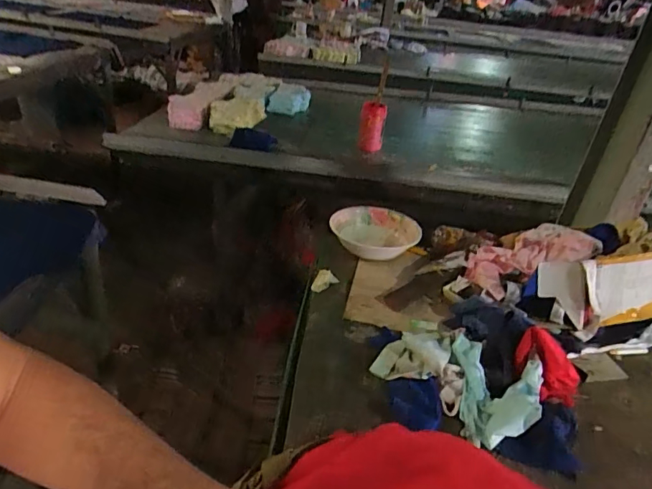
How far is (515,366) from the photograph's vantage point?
0.716 metres

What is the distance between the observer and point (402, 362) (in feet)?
2.318

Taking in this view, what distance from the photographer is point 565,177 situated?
147.6cm

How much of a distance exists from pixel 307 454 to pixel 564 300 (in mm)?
556

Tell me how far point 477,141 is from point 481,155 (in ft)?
0.974

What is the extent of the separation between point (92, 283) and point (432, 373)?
2.751 ft

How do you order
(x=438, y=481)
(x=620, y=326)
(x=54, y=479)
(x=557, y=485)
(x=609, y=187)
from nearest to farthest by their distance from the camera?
(x=54, y=479), (x=438, y=481), (x=557, y=485), (x=620, y=326), (x=609, y=187)

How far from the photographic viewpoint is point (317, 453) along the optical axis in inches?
21.15

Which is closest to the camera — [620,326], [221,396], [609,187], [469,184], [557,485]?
[557,485]

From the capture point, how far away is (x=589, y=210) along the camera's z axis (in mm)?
1063

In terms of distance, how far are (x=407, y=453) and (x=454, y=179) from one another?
119.6 cm

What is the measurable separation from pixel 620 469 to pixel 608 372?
7.66 inches

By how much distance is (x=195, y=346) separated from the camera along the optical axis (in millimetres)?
2015

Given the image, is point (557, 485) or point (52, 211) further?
point (52, 211)

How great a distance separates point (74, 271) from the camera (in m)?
1.086

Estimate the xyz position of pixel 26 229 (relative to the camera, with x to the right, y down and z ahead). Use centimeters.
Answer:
(-70.9, -3.5, 107.4)

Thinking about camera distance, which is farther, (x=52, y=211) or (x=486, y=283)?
(x=52, y=211)

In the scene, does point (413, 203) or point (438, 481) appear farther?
point (413, 203)

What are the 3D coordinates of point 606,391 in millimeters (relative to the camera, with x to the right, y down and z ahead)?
(448, 235, 733)

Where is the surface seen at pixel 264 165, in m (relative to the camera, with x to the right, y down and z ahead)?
(-0.213, -0.274, 1.585)

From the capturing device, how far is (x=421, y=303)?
2.867ft

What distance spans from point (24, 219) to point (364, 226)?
805 mm

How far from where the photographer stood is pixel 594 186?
1.071 m
